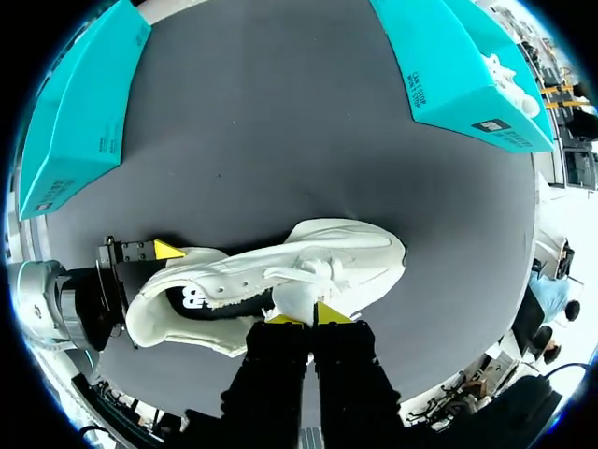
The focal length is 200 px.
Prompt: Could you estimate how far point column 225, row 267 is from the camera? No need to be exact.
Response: 15 centimetres from the camera.

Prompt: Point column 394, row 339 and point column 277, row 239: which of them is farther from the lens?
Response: That would be point column 394, row 339.

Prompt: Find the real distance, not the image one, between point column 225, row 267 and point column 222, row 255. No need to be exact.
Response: It comes to 6 centimetres.

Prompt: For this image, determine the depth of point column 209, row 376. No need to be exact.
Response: Roughly 25 centimetres.

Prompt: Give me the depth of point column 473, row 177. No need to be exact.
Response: That's 24 centimetres.

